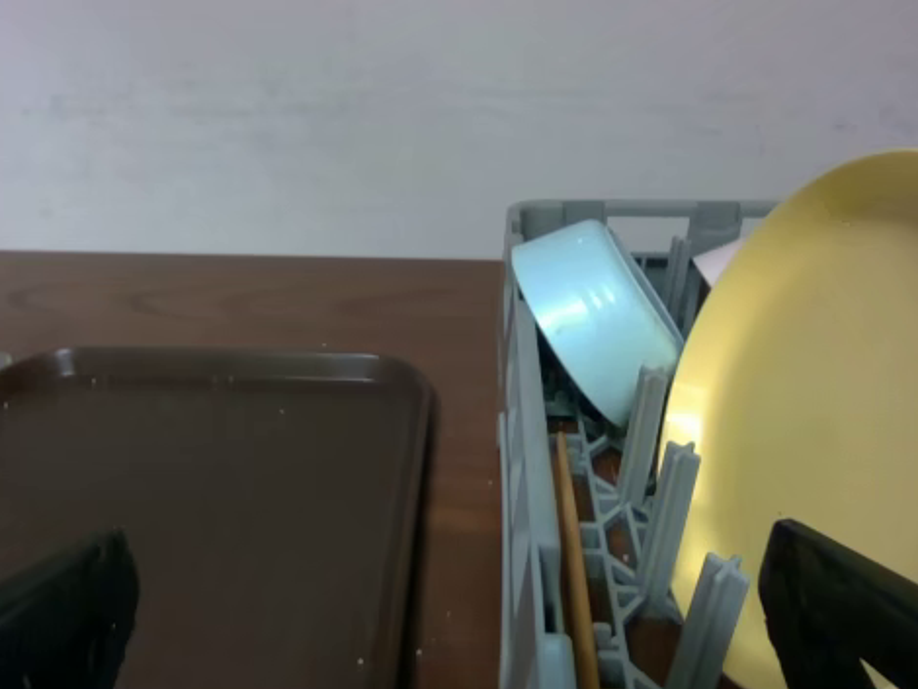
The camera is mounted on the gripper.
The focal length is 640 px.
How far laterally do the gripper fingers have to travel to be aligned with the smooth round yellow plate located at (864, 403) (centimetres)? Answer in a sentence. The TCP must translate sideways to align with the smooth round yellow plate located at (864, 403), by 15.3 cm right.
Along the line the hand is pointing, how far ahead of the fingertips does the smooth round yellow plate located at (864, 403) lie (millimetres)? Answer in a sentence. Looking down the gripper's axis, the fingertips are behind the smooth round yellow plate located at (864, 403) by 127 mm.
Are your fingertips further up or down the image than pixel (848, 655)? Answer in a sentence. In the image, the fingertips appear further up.
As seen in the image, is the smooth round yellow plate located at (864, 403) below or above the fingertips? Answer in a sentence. The smooth round yellow plate located at (864, 403) appears above the fingertips in the image.
